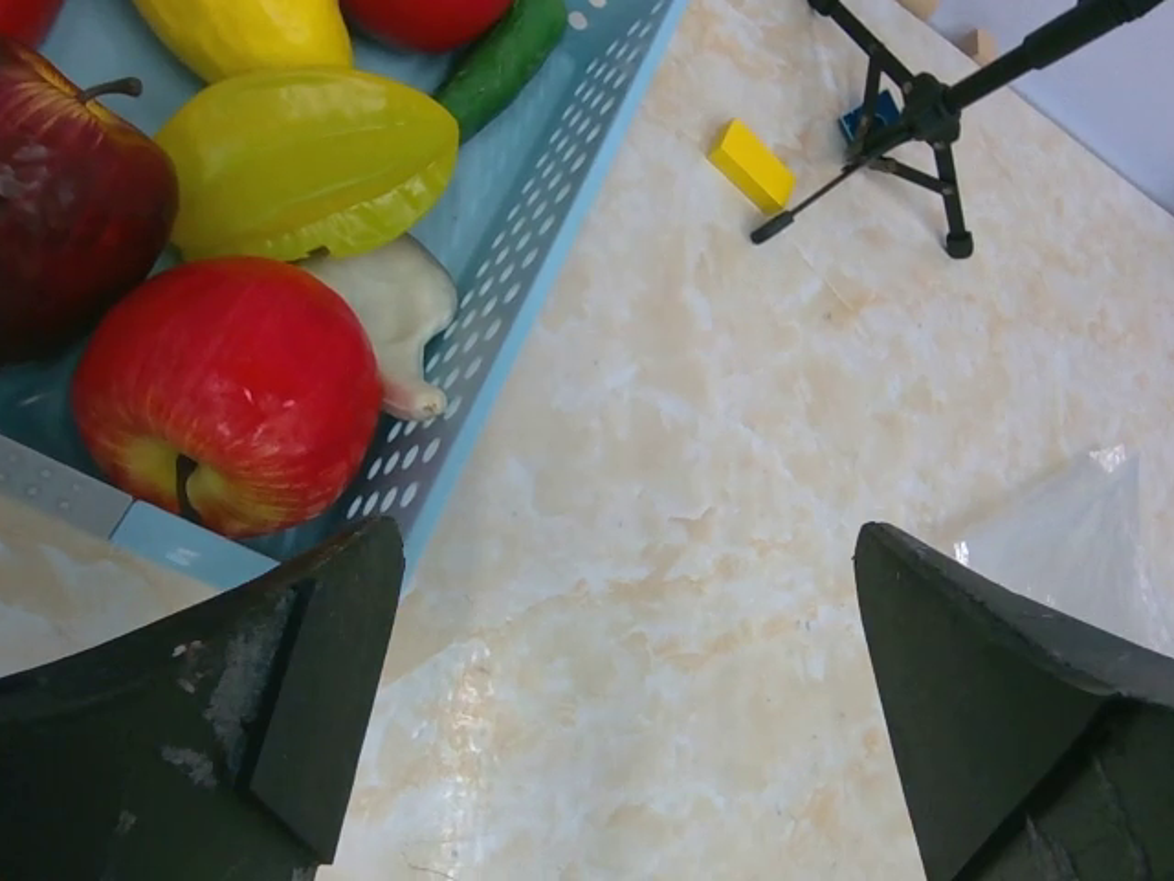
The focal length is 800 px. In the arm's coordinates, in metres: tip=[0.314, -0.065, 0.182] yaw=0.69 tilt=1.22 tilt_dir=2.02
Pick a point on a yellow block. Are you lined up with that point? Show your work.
Yellow block: at (742, 156)
Going straight down, the gripper lands at: (363, 599)
Offset right in the image: about 0.170 m
Offset up in the image: about 0.237 m
Image right, in the arm's axes = (cos(yaw), sin(yaw)) = (cos(0.69), sin(0.69)) = (0.771, 0.637)
Image up, in the arm's axes = (-sin(yaw), cos(yaw)) = (-0.637, 0.771)
Move = offset right * image right + offset up * image up = 0.170 * (0.771, 0.637) + 0.237 * (-0.637, 0.771) = (-0.020, 0.291) m
New position = tip + move = (0.314, -0.065) + (-0.020, 0.291) = (0.294, 0.226) m
Length of the move = sqrt((-0.020)^2 + 0.291^2) = 0.292 m
Lined up (within 0.02 m)? 0.292 >= 0.02, so no
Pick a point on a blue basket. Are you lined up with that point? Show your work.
Blue basket: at (503, 261)
Going straight down, the gripper lands at: (363, 599)
Offset right in the image: about 0.025 m
Offset up in the image: about 0.118 m
Image right, in the arm's axes = (cos(yaw), sin(yaw)) = (cos(0.69), sin(0.69)) = (0.771, 0.637)
Image up, in the arm's axes = (-sin(yaw), cos(yaw)) = (-0.637, 0.771)
Move = offset right * image right + offset up * image up = 0.025 * (0.771, 0.637) + 0.118 * (-0.637, 0.771) = (-0.056, 0.107) m
New position = tip + move = (0.314, -0.065) + (-0.056, 0.107) = (0.258, 0.042) m
Length of the move = sqrt((-0.056)^2 + 0.107^2) = 0.121 m
Lined up (within 0.02 m)? 0.121 >= 0.02, so no
